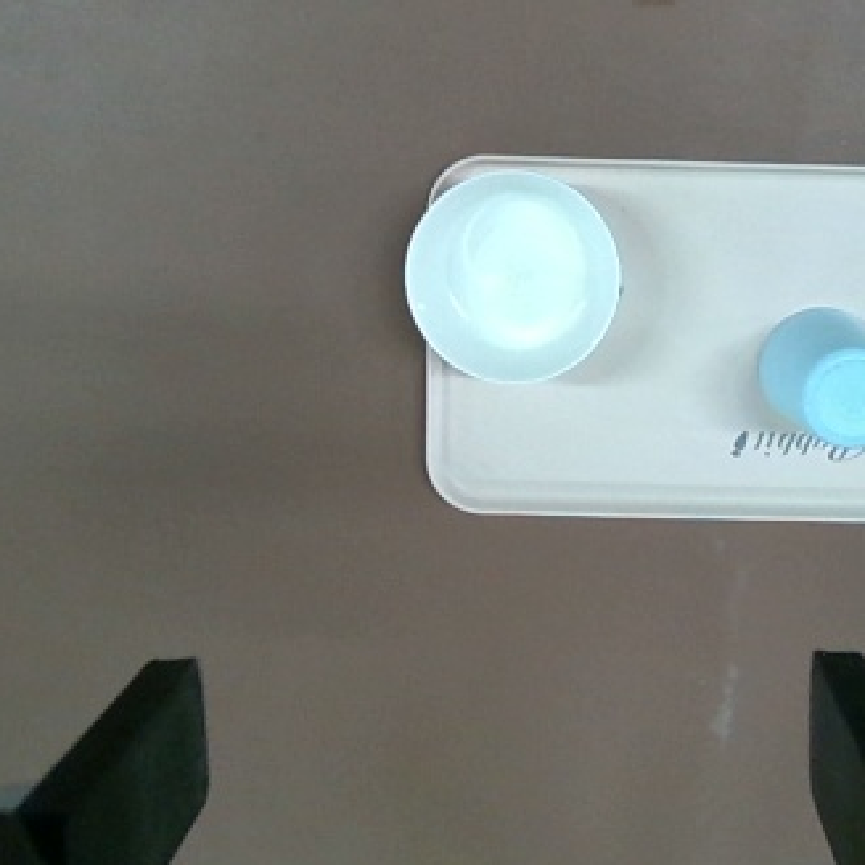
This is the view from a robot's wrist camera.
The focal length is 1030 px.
**Question:** If the robot moves its gripper to the right, does the gripper move toward the white bowl located at (511, 268)?
**Answer:** no

**Question:** Which way must the white bowl located at (511, 268) move to reach the matte light blue tumbler, left or right?
**Answer:** right

**Question:** Hey, if I want the gripper to line up with the white bowl located at (511, 268), should it head down or up in the picture?
**Answer:** up

